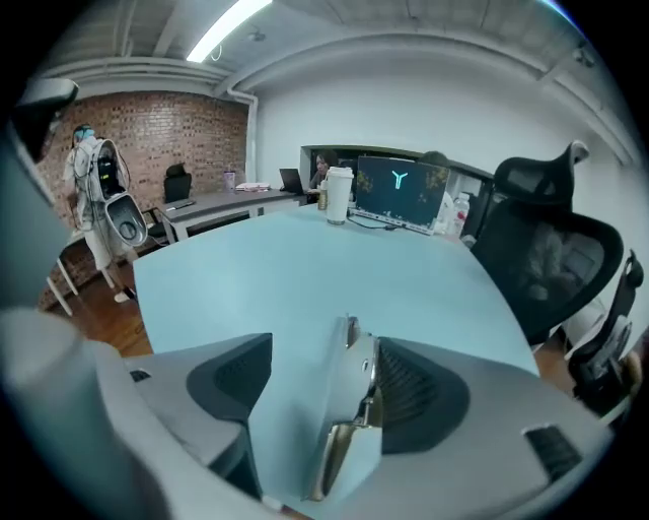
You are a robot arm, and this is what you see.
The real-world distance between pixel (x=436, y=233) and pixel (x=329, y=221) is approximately 46.3 cm.
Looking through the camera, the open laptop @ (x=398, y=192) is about 54.0 cm away.
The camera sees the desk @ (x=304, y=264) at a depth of 30.1 cm.
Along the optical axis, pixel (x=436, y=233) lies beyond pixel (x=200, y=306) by 38.8 cm.
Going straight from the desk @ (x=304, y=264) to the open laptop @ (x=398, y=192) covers 48.4 cm.
